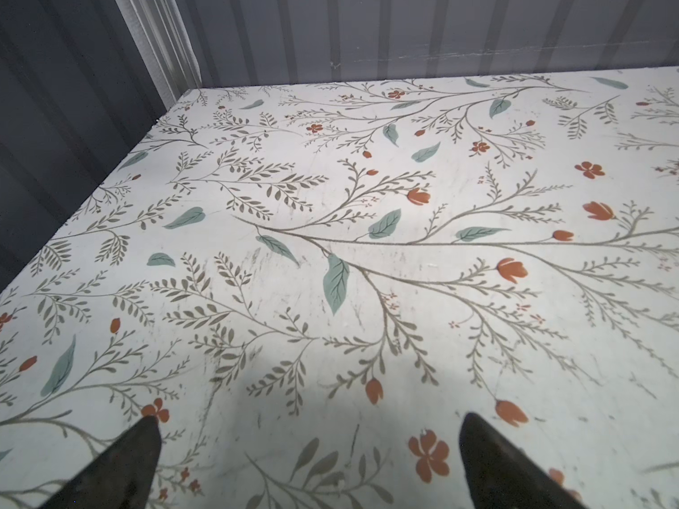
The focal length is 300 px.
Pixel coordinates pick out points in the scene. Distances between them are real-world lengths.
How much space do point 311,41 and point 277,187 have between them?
8.80 inches

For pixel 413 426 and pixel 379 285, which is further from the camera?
pixel 379 285

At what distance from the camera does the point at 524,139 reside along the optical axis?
25.5 centimetres

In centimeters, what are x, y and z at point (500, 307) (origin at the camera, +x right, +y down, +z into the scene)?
(8.3, 2.6, 16.6)

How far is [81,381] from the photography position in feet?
0.490

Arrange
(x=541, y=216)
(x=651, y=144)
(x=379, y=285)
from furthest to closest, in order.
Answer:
1. (x=651, y=144)
2. (x=541, y=216)
3. (x=379, y=285)

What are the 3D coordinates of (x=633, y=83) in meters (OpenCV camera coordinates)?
(0.252, -0.139, 0.291)

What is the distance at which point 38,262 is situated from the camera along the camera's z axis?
0.666 ft

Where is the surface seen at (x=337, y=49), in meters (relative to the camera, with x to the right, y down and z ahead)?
(-0.005, -0.228, 0.364)

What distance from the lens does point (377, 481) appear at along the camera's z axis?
0.122m

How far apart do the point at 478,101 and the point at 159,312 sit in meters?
0.312

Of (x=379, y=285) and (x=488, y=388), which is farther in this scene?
(x=379, y=285)

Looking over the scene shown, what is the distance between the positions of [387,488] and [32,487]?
15.8cm

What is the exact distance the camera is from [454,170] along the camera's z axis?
0.237m

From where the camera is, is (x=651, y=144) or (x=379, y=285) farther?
(x=651, y=144)

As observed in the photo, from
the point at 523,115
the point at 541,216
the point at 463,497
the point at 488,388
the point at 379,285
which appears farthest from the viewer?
the point at 523,115

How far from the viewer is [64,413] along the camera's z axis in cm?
13.9

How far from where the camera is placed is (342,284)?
180 millimetres

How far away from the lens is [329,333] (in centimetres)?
16.1

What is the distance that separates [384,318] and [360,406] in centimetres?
4.5

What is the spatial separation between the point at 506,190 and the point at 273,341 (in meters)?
0.182

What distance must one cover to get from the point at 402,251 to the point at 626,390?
0.372 feet

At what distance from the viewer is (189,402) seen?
0.464ft
